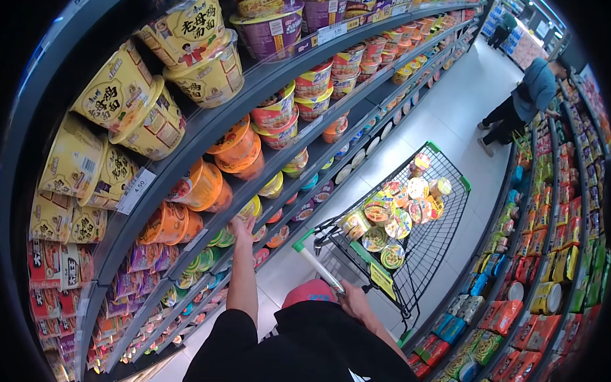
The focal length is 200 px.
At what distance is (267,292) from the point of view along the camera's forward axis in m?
1.362

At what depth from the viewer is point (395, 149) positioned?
1632 millimetres

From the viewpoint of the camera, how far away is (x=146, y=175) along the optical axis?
262 millimetres

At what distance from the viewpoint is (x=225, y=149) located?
0.398m

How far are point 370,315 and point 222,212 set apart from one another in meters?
0.523

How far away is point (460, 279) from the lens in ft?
4.080

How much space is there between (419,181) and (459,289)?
41.43 inches

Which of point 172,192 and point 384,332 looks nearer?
point 172,192

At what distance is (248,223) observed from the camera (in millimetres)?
717

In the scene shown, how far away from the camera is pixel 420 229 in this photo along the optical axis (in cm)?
104.5

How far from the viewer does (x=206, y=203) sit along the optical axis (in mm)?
460

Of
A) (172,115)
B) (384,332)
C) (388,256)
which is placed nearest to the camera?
(172,115)

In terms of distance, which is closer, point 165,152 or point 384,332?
point 165,152

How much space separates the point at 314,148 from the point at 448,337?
1.462 metres

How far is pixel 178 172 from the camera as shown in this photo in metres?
0.307

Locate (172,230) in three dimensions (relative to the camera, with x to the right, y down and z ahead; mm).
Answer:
(-317, 89, 400)

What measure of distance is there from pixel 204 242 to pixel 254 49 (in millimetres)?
555

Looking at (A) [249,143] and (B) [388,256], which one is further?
(B) [388,256]

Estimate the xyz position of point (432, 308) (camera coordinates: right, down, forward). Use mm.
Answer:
(1063, 970, 1240)

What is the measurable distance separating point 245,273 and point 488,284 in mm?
1756

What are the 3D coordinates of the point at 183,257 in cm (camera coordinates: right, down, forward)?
(-38.1, 20.1, 52.7)

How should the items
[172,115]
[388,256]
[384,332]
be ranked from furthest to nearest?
[388,256] > [384,332] > [172,115]

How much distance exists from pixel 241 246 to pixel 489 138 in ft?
8.370
